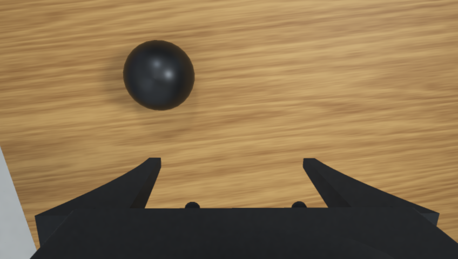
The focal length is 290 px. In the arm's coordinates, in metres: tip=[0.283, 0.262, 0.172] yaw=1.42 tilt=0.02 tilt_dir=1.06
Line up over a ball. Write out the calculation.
Ball: pixel (159, 75)
Spot straight below the gripper: (221, 104)
Error right in the image ≈ -0.056 m
Error up in the image ≈ 0.038 m
Image right, in the arm's axes = (cos(yaw), sin(yaw)) = (cos(1.42), sin(1.42)) = (0.150, 0.989)
Image up, in the arm's axes = (-sin(yaw), cos(yaw)) = (-0.989, 0.150)
Move = error right × image right + error up × image up = -0.056 × (0.150, 0.989) + 0.038 × (-0.989, 0.150) = (-0.046, -0.050) m
Goal = tip + move = (0.283, 0.262) + (-0.046, -0.050) = (0.237, 0.212) m
Distance to move = √((-0.046)² + (-0.050)²) = 0.068 m
Lined up to begin with (within 0.02 m)? 0.068 ≥ 0.02, so no
